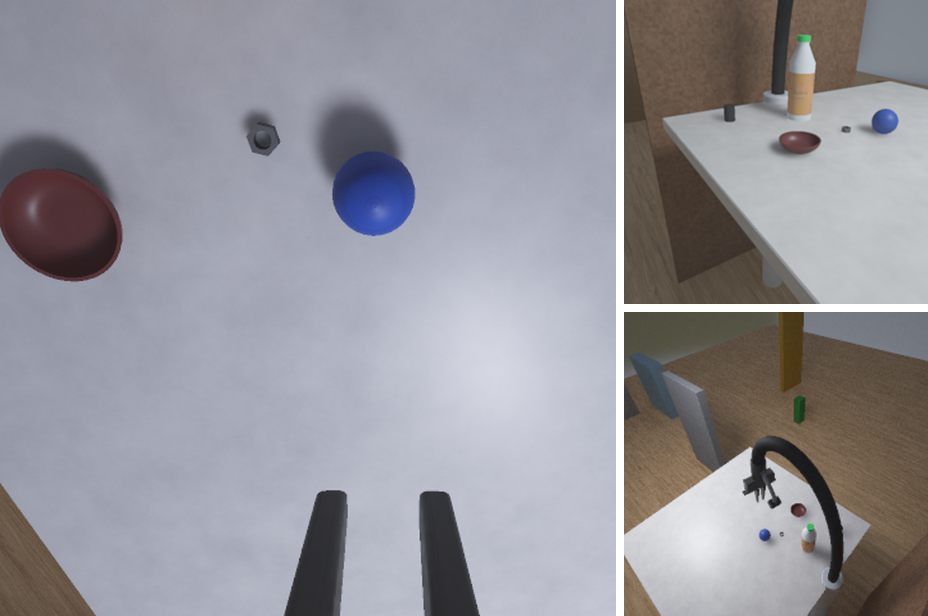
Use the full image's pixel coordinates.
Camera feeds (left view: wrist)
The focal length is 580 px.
1. Is my hand nearer to the ball located at (374, 192) or to the nut located at (257, 145)?
A) the nut
B) the ball
B) the ball
2. What distance along the pointing axis separates the jaws from the bowl located at (60, 223)?
A) 12.8 cm
B) 20.0 cm
C) 31.2 cm
D) 48.6 cm
C) 31.2 cm
3. how much do we shift the wrist sideways to center the fingers on the bowl located at (60, 223)
A) right: 23.7 cm
B) left: 23.7 cm
B) left: 23.7 cm
